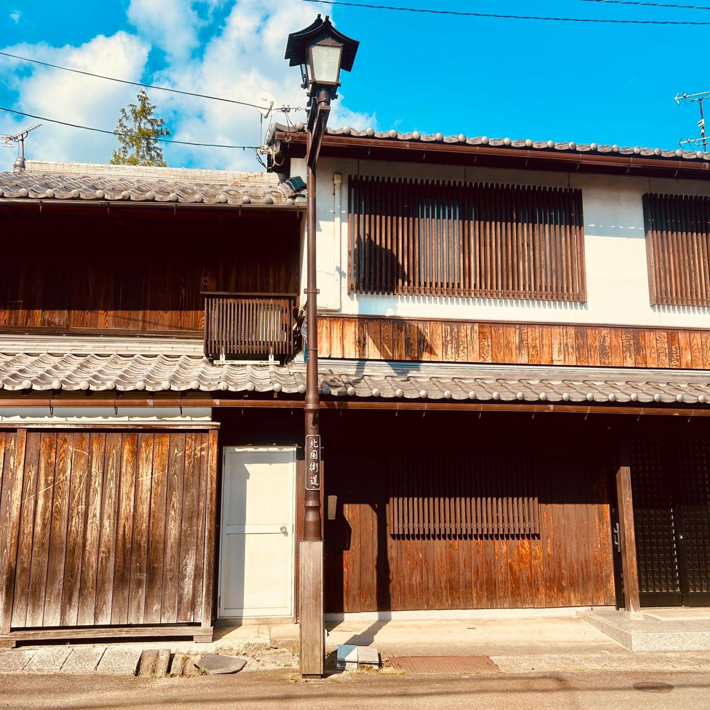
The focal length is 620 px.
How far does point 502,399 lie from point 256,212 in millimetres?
4620

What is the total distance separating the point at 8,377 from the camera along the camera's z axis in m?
7.35

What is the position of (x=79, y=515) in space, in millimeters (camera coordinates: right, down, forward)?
(-3341, 1951, 7500)

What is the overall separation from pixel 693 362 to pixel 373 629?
650 cm

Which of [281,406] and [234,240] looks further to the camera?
[234,240]

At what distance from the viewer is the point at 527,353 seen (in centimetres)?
961

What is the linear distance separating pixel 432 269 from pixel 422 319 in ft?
2.76

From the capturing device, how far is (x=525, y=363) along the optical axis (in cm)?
958

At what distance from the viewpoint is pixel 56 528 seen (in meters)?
7.44

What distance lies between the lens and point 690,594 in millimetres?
9188

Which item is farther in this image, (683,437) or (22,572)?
(683,437)

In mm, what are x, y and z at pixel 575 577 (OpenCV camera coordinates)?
(3284, 3300, 9195)

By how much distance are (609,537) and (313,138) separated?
281 inches

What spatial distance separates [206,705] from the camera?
18.8ft

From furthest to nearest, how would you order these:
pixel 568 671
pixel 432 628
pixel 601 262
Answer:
pixel 601 262
pixel 432 628
pixel 568 671

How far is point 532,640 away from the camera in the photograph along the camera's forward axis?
26.1 ft

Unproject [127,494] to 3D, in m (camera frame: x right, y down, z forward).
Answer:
(-2.79, 1.71, 7.59)

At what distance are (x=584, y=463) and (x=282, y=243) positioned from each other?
19.4 feet

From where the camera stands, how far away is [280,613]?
8508mm

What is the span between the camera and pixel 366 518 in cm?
889

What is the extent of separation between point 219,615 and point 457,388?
4.42 metres

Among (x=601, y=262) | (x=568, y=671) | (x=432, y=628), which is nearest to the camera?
(x=568, y=671)

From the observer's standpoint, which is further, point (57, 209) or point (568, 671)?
point (57, 209)
